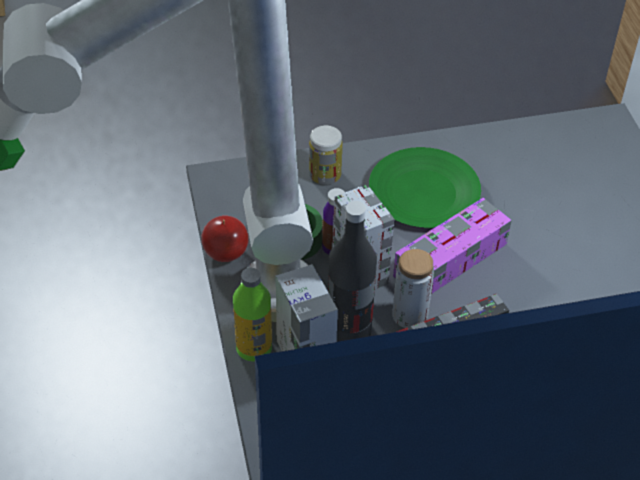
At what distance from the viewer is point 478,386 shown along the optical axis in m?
1.363

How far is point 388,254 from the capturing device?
1983mm

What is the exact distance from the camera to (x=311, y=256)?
6.840 feet

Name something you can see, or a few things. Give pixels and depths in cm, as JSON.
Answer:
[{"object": "plate", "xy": [424, 185], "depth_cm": 220.4}, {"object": "box", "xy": [462, 241], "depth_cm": 202.8}]

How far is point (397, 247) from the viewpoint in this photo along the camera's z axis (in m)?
2.103

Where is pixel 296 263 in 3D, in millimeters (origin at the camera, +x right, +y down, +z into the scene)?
(-39, 39, 1935)

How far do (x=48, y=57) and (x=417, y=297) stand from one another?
749 millimetres

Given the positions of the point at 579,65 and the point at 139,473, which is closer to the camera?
the point at 139,473

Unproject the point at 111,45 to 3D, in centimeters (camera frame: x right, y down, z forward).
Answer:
(-26.8, -25.0, 149.5)

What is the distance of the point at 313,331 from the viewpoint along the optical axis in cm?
180.2

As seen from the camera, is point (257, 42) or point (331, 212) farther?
point (331, 212)

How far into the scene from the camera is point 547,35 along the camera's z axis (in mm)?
4006

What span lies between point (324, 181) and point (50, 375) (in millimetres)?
1192

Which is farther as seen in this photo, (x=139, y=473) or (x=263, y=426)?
(x=139, y=473)

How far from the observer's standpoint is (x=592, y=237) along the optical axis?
6.978 ft

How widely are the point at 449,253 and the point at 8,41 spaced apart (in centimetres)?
85.5

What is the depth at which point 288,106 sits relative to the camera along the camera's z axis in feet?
5.503

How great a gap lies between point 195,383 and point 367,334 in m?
1.164
